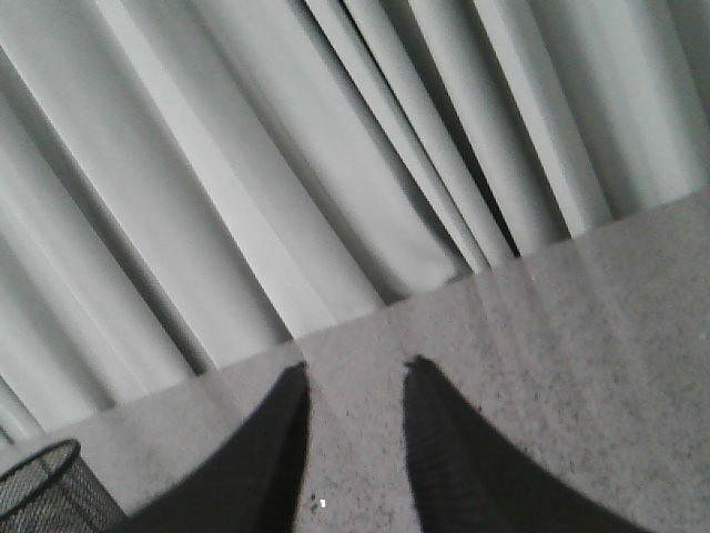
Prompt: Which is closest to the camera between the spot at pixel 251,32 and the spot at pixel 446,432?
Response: The spot at pixel 446,432.

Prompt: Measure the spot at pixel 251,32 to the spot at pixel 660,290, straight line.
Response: ~48.7cm.

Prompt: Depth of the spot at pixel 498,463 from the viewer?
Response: ~7.4cm.

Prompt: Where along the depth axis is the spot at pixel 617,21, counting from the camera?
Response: ~52.1cm.

